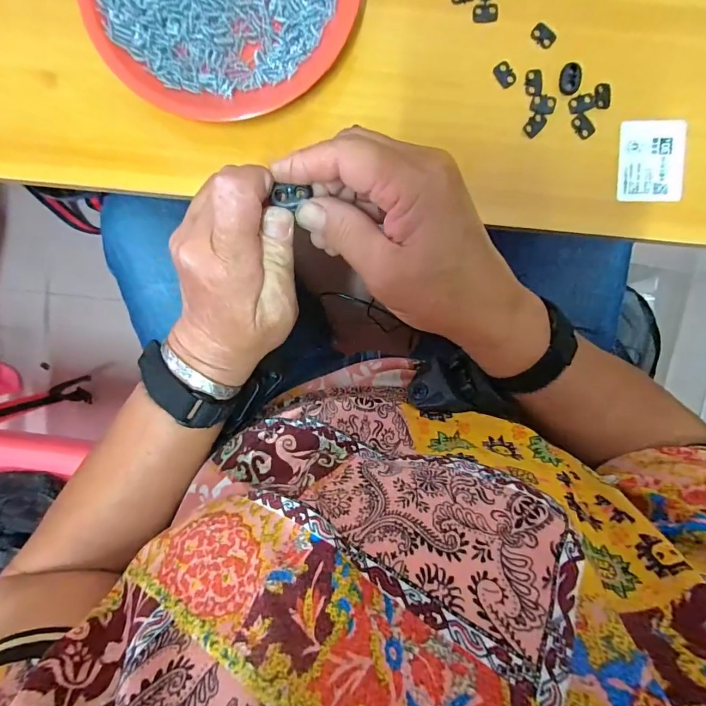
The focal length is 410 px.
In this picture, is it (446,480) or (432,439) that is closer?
(446,480)

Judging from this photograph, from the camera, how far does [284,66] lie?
0.296m

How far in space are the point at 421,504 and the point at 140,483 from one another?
0.185 meters

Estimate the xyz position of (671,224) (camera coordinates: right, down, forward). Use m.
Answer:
(0.244, -0.098, 0.314)

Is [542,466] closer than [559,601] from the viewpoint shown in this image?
No

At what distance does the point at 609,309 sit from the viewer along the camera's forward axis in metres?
0.383

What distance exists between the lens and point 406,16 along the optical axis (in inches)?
11.98

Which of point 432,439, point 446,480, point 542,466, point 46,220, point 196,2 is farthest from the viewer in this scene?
point 46,220

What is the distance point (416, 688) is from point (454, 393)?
0.140 meters

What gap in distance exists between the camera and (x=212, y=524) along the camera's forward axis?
0.208m

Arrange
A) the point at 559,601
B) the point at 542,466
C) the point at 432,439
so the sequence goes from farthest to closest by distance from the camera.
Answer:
the point at 432,439
the point at 542,466
the point at 559,601

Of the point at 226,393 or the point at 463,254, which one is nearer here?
the point at 463,254

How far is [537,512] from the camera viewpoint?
17.9 centimetres

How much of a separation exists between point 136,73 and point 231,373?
22.7 centimetres

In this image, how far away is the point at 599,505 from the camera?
0.215 m

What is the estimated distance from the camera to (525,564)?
169mm

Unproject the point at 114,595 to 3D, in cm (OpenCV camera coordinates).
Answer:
(-13.1, 13.3, 22.0)

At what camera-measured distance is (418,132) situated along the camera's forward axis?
0.311 metres

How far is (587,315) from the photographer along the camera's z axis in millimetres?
375

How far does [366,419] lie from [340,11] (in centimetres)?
28.2

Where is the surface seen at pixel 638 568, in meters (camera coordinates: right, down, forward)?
(0.118, 0.090, 0.169)

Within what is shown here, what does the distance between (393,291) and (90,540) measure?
0.246 meters

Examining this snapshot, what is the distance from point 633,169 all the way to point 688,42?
9.1cm
